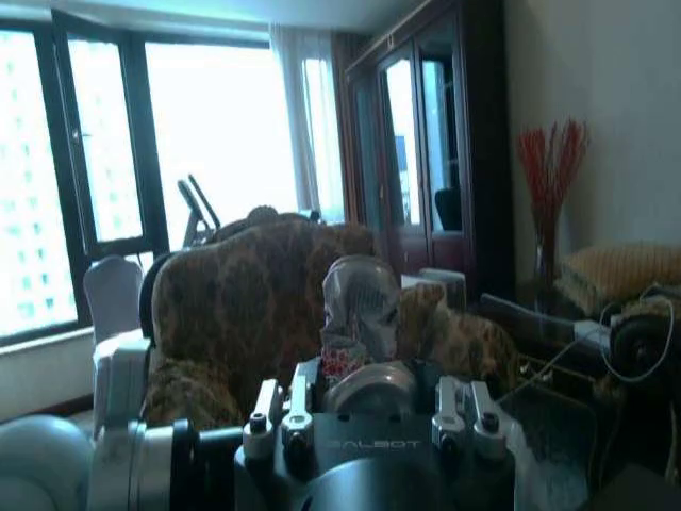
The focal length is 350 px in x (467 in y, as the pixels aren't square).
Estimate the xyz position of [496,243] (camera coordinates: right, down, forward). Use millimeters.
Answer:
(1080, -85, 2446)

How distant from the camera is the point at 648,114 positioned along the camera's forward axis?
5.813ft

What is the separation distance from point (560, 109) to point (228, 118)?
9.175 feet

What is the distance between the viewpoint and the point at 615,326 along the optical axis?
3.900 feet

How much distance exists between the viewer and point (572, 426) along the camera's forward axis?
4.987 ft

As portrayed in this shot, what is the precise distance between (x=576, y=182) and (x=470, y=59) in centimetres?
88.1

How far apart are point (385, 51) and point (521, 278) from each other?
1763 mm

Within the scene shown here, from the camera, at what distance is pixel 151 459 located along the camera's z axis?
0.887 feet

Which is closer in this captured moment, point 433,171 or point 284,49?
point 433,171

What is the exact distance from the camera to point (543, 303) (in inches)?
73.30

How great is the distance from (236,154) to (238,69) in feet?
2.046

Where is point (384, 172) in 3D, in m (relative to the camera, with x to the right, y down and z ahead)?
(0.376, -0.600, 3.207)

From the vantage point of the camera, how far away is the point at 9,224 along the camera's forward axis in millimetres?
2807

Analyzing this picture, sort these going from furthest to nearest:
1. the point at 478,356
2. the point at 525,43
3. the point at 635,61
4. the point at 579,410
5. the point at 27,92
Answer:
the point at 27,92 > the point at 525,43 > the point at 635,61 > the point at 579,410 > the point at 478,356

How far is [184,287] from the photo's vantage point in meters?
1.312

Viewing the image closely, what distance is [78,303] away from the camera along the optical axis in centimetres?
303.1

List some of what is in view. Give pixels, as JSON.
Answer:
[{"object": "crushed can", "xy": [360, 309]}]

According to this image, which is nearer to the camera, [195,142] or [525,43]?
[525,43]
